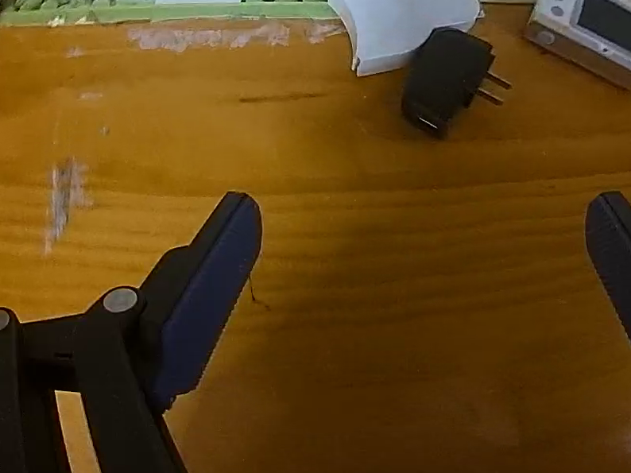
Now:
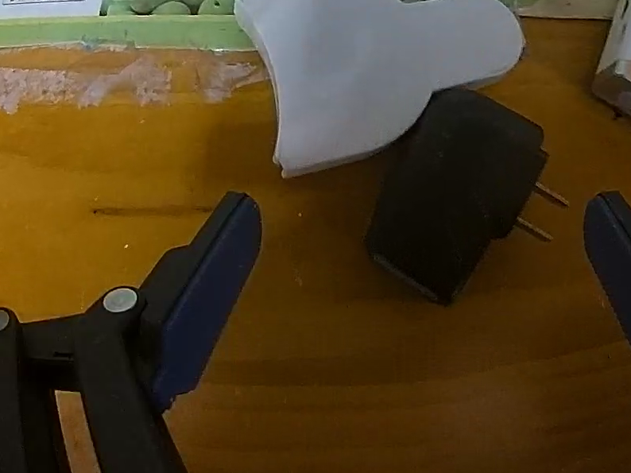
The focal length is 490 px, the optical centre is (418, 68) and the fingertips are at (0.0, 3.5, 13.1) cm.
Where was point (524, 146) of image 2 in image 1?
[481, 50]
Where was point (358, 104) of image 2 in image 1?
[395, 34]
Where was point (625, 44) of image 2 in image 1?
[539, 7]
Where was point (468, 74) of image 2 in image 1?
[452, 22]
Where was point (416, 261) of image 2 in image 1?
[428, 102]
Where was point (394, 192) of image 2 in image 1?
[415, 73]
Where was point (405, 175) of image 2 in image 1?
[420, 63]
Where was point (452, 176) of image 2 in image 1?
[444, 61]
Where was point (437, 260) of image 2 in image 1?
[437, 107]
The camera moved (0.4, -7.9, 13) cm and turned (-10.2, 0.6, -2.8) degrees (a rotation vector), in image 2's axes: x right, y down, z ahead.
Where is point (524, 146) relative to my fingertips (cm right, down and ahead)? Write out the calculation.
In image 1: (481, 50)
Lens distortion: small
Without the rotation = (481, 50) rotated by (10.2, -0.6, 2.8) degrees = (480, -36)
Disparity in y = -36 - 146 = -182 px
Pixels from centre = -36 - 68 = -104 px
Depth = (focal length * move down - pixels from centre * move ahead) / disparity = (490 * (-7.9) - (-104) * 13) / (-182) = (-3871 - (-1352)) / (-182) = -2519 / (-182) = 13.8 cm
Right of the camera ≈ 3.1 cm
Down from the camera ≈ 2.3 cm
Offset = (right, down, depth) - fingertips = (3.1, 2.3, 13.8) - (0.0, 3.5, 13.1) = (3.1, -1.2, 0.7) cm
Between the fingers? maybe
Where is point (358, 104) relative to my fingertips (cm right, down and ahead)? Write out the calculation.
In image 1: (395, 34)
Lens distortion: small
Without the rotation = (395, 34) rotated by (10.2, -0.6, 2.8) degrees = (393, -57)
Disparity in y = -57 - 104 = -161 px
Pixels from centre = -57 - 68 = -125 px
Depth = (focal length * move down - pixels from centre * move ahead) / disparity = (490 * (-7.9) - (-125) * 13) / (-161) = (-3871 - (-1625)) / (-161) = -2246 / (-161) = 14.0 cm
Right of the camera = (x - centre x) * depth / focal length = (358 - 418) * 14.0 / 490 = -1.7 cm
Down from the camera = (y - centre y) * depth / focal length = (104 - 68) * 14.0 / 490 = 1.0 cm
Offset = (right, down, depth) - fingertips = (-1.7, 1.0, 14.0) - (0.0, 3.5, 13.1) = (-1.7, -2.5, 0.9) cm
Between the fingers? no
